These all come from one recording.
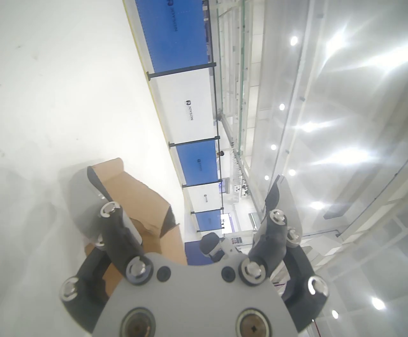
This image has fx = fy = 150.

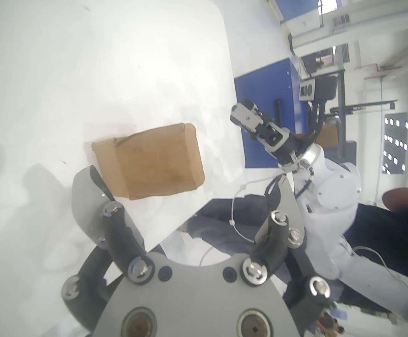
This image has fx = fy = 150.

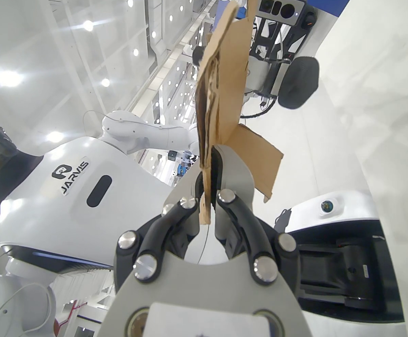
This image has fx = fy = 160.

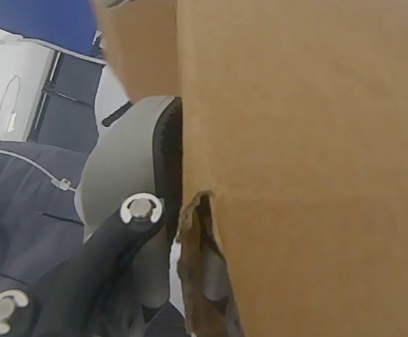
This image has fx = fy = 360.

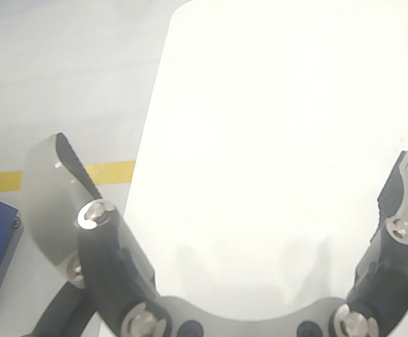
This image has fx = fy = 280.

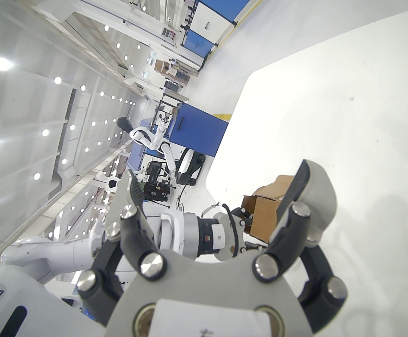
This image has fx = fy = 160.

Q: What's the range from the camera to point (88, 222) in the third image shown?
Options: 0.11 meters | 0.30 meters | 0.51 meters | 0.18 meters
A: 0.30 meters
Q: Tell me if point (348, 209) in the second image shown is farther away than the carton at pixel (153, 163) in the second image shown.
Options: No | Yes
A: Yes
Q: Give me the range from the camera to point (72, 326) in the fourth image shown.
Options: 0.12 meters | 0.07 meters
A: 0.07 meters
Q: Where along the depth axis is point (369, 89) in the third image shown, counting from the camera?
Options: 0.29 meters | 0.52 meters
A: 0.29 meters
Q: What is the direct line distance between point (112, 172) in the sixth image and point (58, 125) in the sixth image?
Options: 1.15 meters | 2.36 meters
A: 2.36 meters
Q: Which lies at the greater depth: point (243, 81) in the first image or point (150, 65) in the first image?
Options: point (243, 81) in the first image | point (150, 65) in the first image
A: point (243, 81) in the first image
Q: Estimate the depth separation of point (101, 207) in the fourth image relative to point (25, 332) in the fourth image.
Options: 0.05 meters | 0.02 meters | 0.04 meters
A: 0.04 meters
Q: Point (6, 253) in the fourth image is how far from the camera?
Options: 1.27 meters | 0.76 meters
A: 0.76 meters
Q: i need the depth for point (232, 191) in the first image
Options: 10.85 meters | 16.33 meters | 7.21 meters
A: 7.21 meters
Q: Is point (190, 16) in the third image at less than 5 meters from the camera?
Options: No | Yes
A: No
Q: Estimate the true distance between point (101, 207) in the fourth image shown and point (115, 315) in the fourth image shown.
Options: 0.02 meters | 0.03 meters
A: 0.03 meters
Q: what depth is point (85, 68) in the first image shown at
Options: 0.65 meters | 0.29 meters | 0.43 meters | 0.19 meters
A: 0.19 meters
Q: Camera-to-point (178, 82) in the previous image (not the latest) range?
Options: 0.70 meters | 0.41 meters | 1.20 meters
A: 0.41 meters
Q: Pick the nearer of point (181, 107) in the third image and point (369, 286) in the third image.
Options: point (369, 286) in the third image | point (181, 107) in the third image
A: point (369, 286) in the third image
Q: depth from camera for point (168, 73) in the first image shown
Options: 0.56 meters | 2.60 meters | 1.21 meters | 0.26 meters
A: 2.60 meters
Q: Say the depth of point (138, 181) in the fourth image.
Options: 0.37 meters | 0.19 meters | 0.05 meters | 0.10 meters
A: 0.10 meters
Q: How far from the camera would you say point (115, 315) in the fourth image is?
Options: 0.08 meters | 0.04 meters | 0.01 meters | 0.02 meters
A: 0.08 meters
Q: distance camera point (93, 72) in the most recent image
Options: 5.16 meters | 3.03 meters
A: 5.16 meters
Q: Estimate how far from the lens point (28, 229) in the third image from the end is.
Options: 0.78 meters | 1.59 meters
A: 0.78 meters
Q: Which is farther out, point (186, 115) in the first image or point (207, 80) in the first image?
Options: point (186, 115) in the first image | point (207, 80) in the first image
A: point (186, 115) in the first image
